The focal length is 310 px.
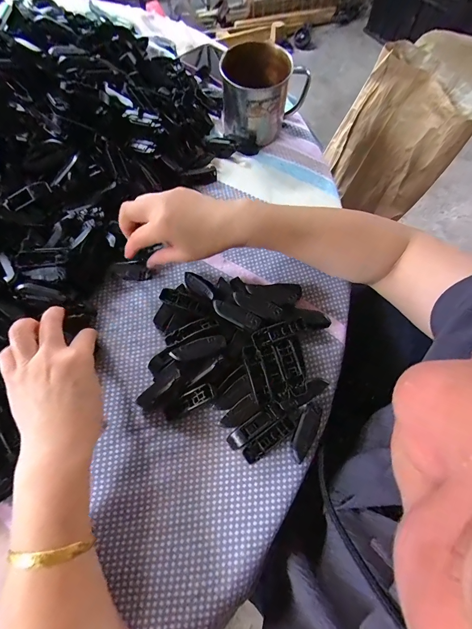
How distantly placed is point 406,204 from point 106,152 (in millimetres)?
965

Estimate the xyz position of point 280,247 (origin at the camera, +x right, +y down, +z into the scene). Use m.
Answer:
(0.048, -0.072, 0.329)

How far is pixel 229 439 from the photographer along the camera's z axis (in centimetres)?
29.2

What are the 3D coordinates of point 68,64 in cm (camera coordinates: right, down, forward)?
(-19.7, -29.4, 35.9)

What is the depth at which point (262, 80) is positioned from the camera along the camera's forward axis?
0.437 metres

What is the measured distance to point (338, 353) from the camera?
0.332 m

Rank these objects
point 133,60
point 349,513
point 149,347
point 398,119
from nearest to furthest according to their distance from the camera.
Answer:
point 349,513
point 149,347
point 133,60
point 398,119

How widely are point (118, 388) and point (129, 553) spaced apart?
0.464ft

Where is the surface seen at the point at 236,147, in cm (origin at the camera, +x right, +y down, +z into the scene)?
(0.1, -23.7, 43.2)

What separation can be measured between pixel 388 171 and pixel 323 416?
3.035 feet

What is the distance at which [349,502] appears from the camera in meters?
0.282

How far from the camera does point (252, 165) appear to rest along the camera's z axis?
44.2cm

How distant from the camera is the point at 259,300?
31.7cm

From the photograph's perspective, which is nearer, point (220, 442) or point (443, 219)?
point (220, 442)

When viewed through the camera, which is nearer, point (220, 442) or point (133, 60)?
point (220, 442)

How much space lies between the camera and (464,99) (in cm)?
76.0

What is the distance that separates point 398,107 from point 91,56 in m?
0.810

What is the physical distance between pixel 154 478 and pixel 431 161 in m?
1.014

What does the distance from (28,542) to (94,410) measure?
9.0cm

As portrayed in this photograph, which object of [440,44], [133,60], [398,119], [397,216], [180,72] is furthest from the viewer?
[440,44]

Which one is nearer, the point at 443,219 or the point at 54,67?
the point at 54,67

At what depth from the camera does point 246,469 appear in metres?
0.286

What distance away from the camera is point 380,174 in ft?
3.159
